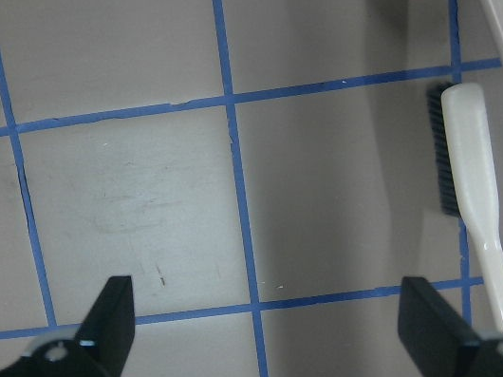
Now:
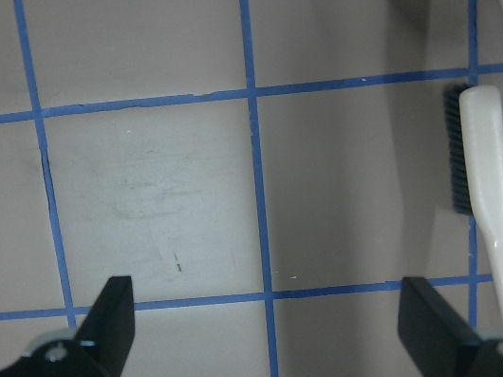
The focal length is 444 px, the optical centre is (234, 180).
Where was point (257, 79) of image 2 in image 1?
[234, 85]
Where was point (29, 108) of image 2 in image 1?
[4, 124]
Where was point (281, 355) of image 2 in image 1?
[272, 367]
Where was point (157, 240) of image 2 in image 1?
[139, 254]
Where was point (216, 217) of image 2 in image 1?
[199, 228]
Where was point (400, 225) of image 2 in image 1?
[388, 229]
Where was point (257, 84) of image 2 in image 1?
[235, 91]
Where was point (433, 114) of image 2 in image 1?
[416, 114]
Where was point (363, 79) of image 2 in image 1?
[344, 81]
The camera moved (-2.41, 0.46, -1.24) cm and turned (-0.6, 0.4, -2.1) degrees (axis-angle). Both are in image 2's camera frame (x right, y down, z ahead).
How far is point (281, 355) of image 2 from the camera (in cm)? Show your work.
Same point in image 1: (272, 367)
Lens distortion: small
With the camera's turn undone = (272, 367) rotated by (0.6, -0.4, 2.1) degrees = (262, 363)
Parallax in x = 262 - 281 = -19 px
Pixels from centre = 262 - 234 = 28 px
Depth = (focal length * move right - pixels from centre * move ahead) / parallax = (444 * (-2.41) - 28 * (-1.24)) / (-19) = (-1070.04 - (-34.72)) / (-19) = -1035.32 / (-19) = 54.5 cm
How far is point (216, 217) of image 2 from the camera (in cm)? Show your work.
Same point in image 1: (199, 228)
Lens distortion: small
With the camera's turn undone = (199, 228) rotated by (0.6, -0.4, 2.1) degrees = (194, 222)
Parallax in x = 194 - 216 = -22 px
Pixels from centre = 194 - 234 = -40 px
Depth = (focal length * move right - pixels from centre * move ahead) / parallax = (444 * (-2.41) - (-40) * (-1.24)) / (-22) = (-1070.04 - 49.6) / (-22) = -1119.64 / (-22) = 50.9 cm
